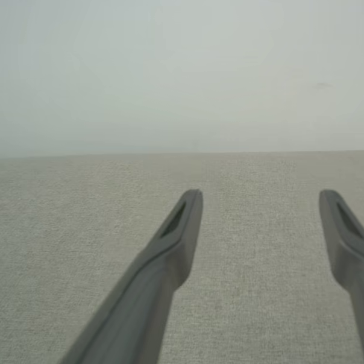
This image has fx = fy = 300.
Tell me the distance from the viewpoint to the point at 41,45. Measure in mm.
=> Around 640mm
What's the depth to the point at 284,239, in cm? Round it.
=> Around 29cm
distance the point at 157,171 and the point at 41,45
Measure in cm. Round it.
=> Around 38cm
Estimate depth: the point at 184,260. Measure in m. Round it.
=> Around 0.09m
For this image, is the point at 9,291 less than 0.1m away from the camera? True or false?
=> False
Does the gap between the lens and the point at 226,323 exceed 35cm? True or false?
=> False
